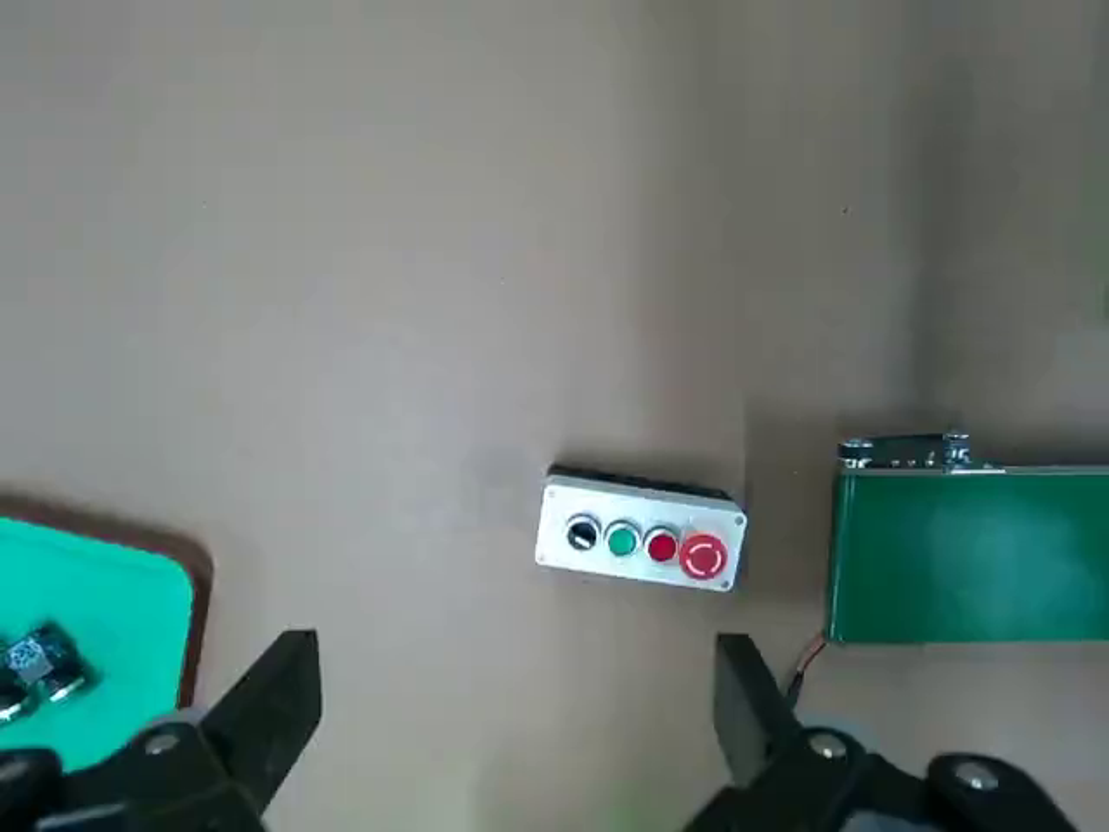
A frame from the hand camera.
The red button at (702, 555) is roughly 38 millimetres across.
